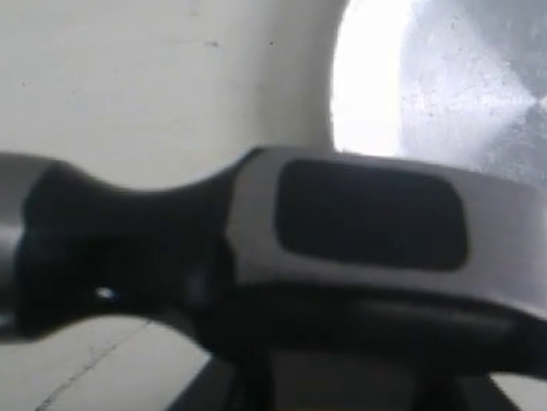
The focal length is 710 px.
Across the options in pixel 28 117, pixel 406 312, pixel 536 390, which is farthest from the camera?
pixel 536 390

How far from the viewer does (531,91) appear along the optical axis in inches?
11.80

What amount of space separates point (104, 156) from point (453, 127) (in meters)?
0.141

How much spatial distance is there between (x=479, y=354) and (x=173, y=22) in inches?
8.89

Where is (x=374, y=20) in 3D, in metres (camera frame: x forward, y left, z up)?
(0.278, -0.040, 0.073)

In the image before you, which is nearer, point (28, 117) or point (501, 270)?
point (501, 270)

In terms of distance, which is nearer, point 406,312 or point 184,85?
point 406,312

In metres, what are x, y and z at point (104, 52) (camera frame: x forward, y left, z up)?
(0.270, 0.062, 0.057)

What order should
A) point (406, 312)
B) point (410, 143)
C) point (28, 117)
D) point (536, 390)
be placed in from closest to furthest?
point (406, 312), point (28, 117), point (410, 143), point (536, 390)

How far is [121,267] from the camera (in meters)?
0.079

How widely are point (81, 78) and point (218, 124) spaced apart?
0.052m

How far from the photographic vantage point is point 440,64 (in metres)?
0.290

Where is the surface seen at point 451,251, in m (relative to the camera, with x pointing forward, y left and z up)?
(0.073, -0.018, -0.005)

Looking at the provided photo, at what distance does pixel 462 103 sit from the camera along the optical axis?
0.294 m

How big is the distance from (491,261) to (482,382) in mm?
31

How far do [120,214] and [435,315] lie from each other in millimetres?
36

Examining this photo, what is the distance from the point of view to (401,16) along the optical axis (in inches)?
11.12

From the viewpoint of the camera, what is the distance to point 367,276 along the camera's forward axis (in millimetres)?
70

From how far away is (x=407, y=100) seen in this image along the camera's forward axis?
11.37 inches

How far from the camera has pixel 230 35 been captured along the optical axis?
0.277 m

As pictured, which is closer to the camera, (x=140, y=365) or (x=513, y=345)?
(x=513, y=345)

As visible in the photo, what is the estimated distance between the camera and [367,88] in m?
0.282

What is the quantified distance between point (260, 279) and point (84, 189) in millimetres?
25
